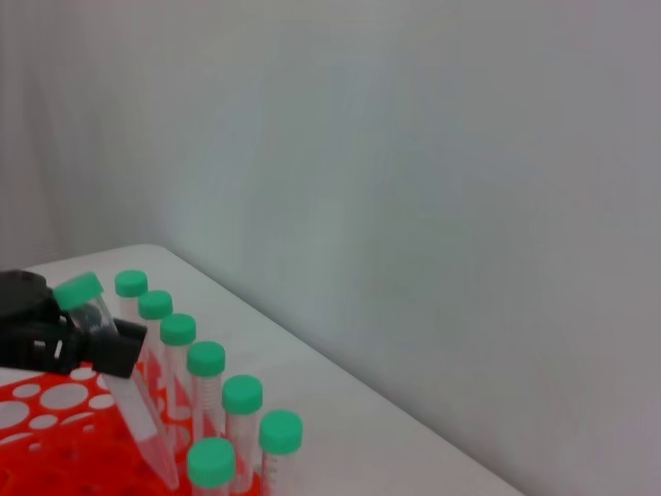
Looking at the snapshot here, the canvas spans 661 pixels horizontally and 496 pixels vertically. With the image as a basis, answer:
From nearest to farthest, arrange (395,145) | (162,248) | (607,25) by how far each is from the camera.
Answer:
(607,25), (395,145), (162,248)

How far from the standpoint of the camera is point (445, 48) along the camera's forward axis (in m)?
0.385

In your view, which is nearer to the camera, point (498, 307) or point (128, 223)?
point (498, 307)

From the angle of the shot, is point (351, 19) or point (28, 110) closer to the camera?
point (351, 19)

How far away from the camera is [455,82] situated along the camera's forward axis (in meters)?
0.386

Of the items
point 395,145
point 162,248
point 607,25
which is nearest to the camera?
point 607,25

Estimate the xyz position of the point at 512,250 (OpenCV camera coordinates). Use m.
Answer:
(0.107, 0.001, 0.383)

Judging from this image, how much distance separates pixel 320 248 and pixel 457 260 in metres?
0.136

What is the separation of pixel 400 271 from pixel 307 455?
0.144m

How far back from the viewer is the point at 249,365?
0.515 metres

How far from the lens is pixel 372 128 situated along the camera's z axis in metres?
0.445

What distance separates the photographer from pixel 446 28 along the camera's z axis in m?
0.382

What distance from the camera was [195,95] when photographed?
1.940 ft

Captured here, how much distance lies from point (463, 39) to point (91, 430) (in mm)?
322

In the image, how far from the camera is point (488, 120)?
1.232ft

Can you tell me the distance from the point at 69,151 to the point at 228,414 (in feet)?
1.928

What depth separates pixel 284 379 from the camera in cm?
50.2

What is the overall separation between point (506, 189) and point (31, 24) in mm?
676

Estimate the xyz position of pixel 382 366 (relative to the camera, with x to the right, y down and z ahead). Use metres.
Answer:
(0.036, 0.092, 0.494)

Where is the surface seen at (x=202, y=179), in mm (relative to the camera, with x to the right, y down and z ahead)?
(-132, -69, 615)

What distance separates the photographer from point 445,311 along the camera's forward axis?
17.08 inches

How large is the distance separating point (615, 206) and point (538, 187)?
4.4 cm

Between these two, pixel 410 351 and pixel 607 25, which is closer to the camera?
pixel 607 25
